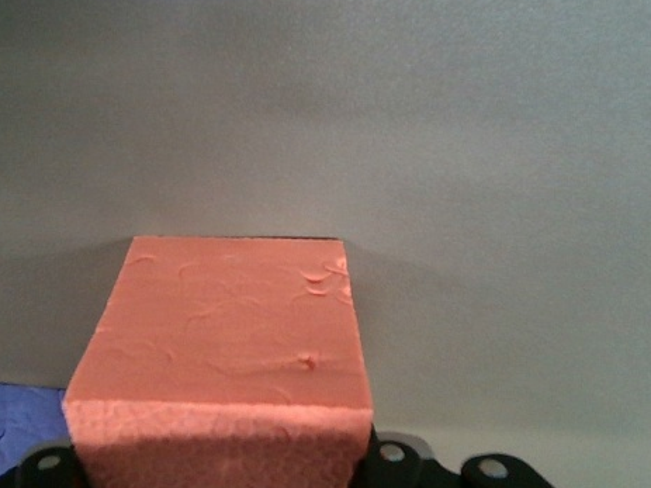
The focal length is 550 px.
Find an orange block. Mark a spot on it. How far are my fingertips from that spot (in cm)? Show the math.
Where the fingertips would meet: pixel (236, 398), depth ≈ 16.4 cm
Orange block: pixel (217, 405), depth ≈ 9.8 cm
Forward = object depth - fingertip depth = 9.8 - 16.4 = -6.6 cm
Right of the fingertips ≈ 0.1 cm
Down from the fingertips ≈ -2.3 cm
Distance = √(forward² + right² + down²) = √((-6.6)² + 0.1² + (-2.3)²) = 7.0 cm
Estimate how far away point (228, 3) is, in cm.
12.8
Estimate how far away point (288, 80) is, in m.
0.136
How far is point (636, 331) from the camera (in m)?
0.172
